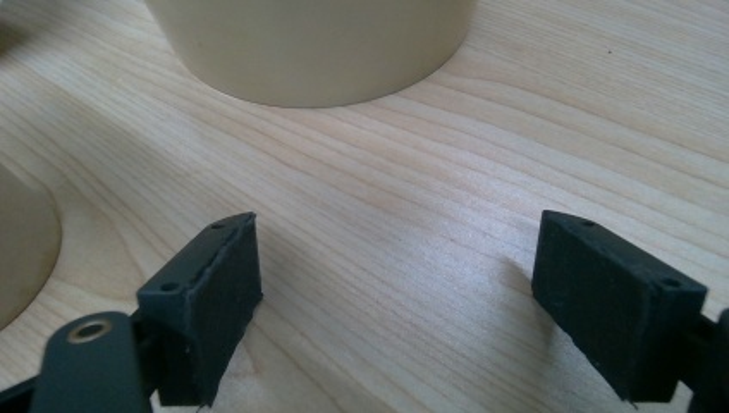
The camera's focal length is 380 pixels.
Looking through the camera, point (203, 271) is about 60 mm away.
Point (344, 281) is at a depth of 104 mm.
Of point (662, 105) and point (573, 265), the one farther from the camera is point (662, 105).
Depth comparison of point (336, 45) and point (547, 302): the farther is point (336, 45).
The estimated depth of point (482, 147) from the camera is 127 mm.
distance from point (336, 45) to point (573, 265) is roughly 88 mm
